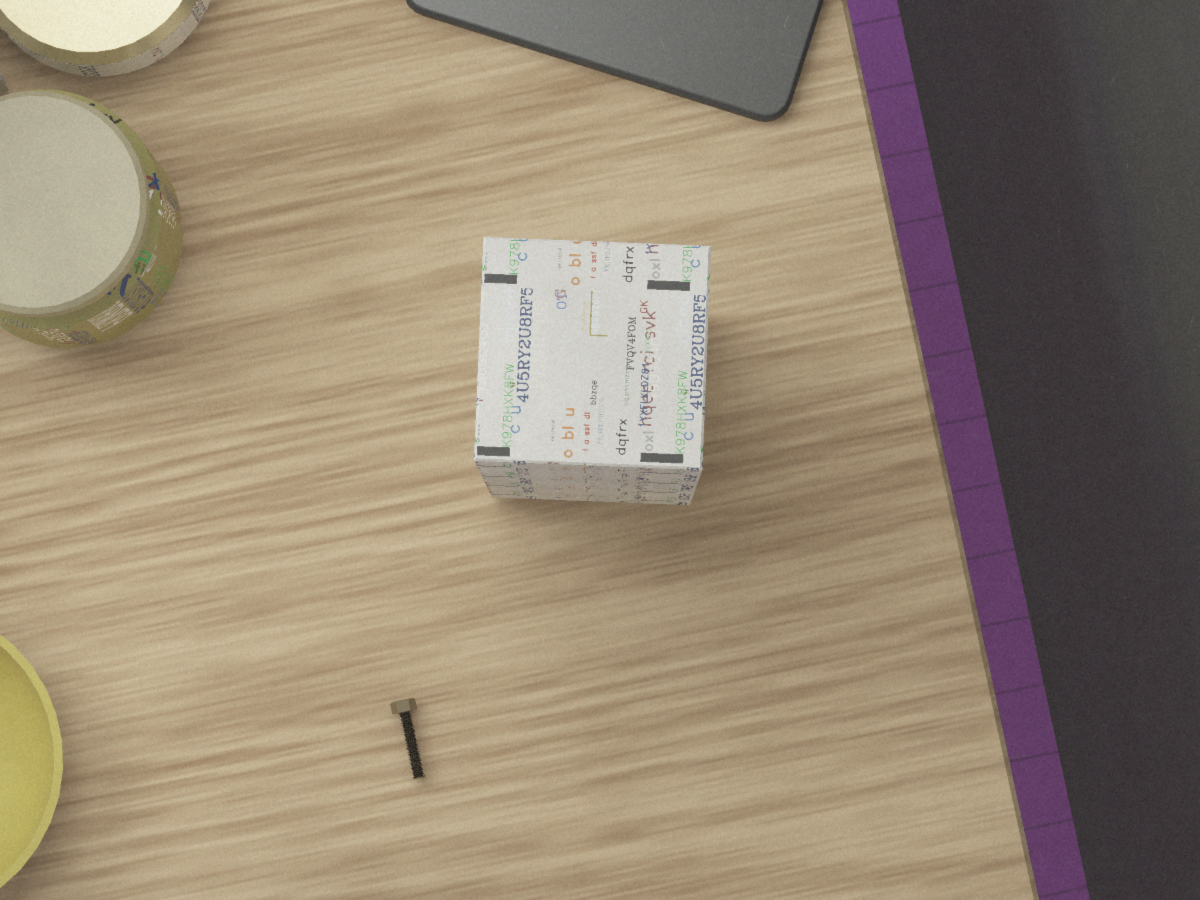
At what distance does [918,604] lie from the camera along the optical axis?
1530mm

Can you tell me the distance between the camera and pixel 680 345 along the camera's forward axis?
52.34 inches

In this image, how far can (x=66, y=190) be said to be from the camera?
1.440 m

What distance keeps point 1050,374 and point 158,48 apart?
1.623 feet

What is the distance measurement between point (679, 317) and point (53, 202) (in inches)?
9.31

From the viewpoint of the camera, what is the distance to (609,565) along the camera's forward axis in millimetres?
1531

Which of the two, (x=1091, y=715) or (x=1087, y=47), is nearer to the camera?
(x=1087, y=47)

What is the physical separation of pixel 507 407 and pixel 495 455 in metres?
0.015

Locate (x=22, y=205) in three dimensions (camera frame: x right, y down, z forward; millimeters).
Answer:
(-191, -81, 1440)

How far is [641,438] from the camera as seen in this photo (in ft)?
4.355

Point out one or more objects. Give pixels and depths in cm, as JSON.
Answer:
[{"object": "bolt", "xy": [409, 733], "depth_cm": 152.1}]

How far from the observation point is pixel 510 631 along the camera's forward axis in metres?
1.529

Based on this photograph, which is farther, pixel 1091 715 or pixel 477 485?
pixel 1091 715

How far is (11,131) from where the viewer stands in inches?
56.75

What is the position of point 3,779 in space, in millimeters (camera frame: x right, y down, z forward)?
(-209, 115, 1521)

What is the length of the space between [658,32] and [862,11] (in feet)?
2.136

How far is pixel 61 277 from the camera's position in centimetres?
143.8
